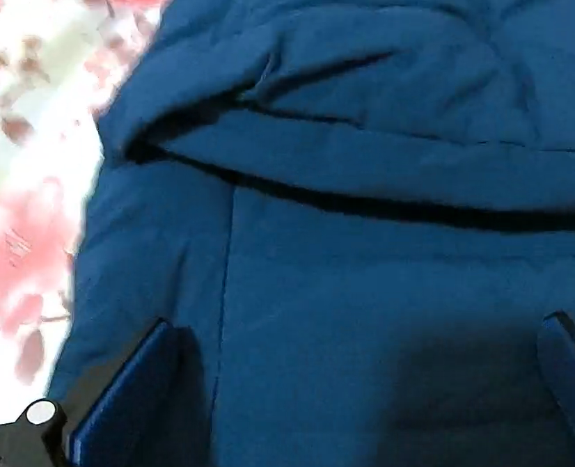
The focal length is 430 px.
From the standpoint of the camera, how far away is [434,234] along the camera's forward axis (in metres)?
0.119

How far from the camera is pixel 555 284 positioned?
103mm

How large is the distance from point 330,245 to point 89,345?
7.9 centimetres

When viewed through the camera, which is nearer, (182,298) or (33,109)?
(182,298)

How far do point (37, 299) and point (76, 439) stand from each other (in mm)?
98

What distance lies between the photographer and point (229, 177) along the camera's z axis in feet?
0.463

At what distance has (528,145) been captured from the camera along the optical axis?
10.5 cm

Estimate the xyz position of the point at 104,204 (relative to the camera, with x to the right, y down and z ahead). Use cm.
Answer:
(-6.7, -0.9, 14.6)

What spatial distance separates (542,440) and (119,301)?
0.124 meters

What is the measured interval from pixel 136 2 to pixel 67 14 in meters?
0.050

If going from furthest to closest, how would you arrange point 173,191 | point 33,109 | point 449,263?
point 33,109
point 173,191
point 449,263

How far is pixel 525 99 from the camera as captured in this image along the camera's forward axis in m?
0.109

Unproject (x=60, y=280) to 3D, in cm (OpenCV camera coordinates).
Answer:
(-9.0, 1.9, 15.1)

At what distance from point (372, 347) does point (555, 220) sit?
0.070 meters

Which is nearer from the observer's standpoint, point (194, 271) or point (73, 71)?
point (194, 271)

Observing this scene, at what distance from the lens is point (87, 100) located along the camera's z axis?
0.207 m

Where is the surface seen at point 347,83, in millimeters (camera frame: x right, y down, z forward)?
(17, -43, 117)

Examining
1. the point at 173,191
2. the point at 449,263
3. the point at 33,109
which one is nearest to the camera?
the point at 449,263

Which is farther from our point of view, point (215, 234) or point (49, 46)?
point (49, 46)

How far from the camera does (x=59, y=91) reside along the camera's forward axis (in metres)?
0.207

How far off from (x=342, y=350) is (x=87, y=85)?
20.0 centimetres

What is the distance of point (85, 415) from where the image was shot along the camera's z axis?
0.075m

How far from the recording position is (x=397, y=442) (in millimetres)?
92
